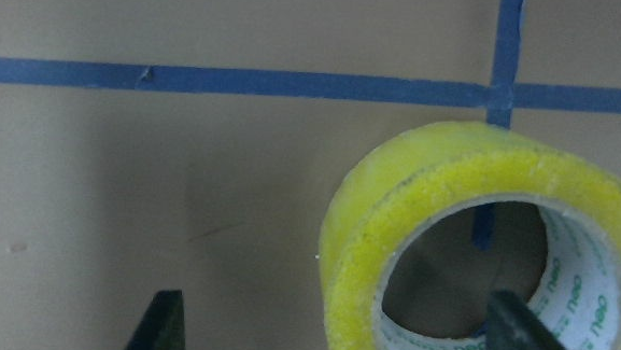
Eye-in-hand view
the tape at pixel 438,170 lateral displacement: right by 27 millimetres
